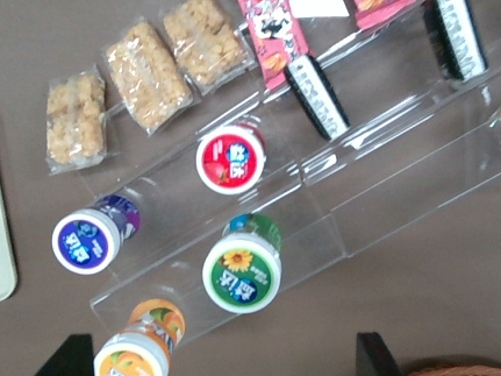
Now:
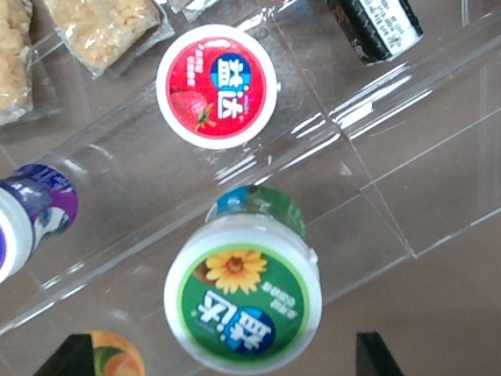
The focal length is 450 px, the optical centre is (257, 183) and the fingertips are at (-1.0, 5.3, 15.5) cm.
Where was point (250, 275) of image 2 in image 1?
[244, 263]
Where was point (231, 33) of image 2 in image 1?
[238, 131]
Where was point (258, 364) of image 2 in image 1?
[248, 307]
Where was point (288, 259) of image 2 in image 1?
[263, 255]
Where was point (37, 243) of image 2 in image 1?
[121, 245]
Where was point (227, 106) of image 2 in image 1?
[235, 171]
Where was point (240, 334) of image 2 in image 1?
[239, 292]
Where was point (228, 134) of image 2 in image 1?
[235, 186]
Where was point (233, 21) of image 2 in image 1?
[240, 100]
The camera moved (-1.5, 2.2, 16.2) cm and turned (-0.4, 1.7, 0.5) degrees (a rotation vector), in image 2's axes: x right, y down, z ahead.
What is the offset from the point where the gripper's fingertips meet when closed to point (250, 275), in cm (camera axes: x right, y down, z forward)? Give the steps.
In image 1: (244, 263)
Lens distortion: small, but the shift is too small to rely on once the turn is undone
Depth ≈ 15.2 cm
Right of the camera = (x - centre x) × depth / focal length = (250 - 257) × 15.2 / 450 = -0.2 cm
Down from the camera = (y - centre y) × depth / focal length = (275 - 183) × 15.2 / 450 = 3.1 cm
From the fingertips = (right, down, depth) - fingertips = (-0.2, 3.1, 15.2) - (-1.0, 5.3, 15.5) = (0.8, -2.2, -0.3) cm
Between the fingers? no
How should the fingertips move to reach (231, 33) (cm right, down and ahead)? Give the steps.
In image 1: (238, 131)
Lens distortion: small
Without the rotation = (238, 131) rotated by (0.4, -1.7, -0.5) degrees = (224, 128)
Parallax in y = 128 - 33 = 95 px
Pixels from centre = 128 - 183 = -55 px
Depth = (focal length × move down - pixels from centre × move ahead) / parallax = (450 × 2.2 - (-55) × 16.2) / 95 = (990 - (-891)) / 95 = 1881 / 95 = 19.8 cm
Right of the camera = (x - centre x) × depth / focal length = (231 - 257) × 19.8 / 450 = -1.1 cm
Down from the camera = (y - centre y) × depth / focal length = (33 - 183) × 19.8 / 450 = -6.6 cm
From the fingertips = (right, down, depth) - fingertips = (-1.1, -6.6, 19.8) - (-1.0, 5.3, 15.5) = (-0.1, -11.9, 4.3) cm
Between the fingers? no
